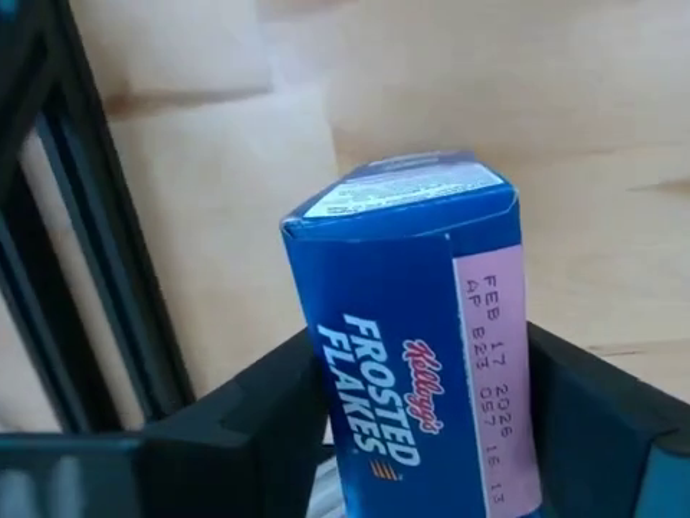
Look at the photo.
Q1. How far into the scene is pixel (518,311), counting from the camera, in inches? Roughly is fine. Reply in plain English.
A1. Relative to the camera, pixel (518,311) sits at a depth of 3 in.

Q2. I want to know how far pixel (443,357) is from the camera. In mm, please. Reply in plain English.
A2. Looking through the camera, pixel (443,357) is about 77 mm away.

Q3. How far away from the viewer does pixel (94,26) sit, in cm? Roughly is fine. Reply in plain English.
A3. Measured from the camera, pixel (94,26) is 22 cm away.

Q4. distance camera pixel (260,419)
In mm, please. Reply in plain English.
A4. The distance from the camera to pixel (260,419) is 62 mm.

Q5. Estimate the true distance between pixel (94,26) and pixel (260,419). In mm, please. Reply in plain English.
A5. Pixel (94,26) and pixel (260,419) sit about 221 mm from each other.

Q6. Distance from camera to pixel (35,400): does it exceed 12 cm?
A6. yep

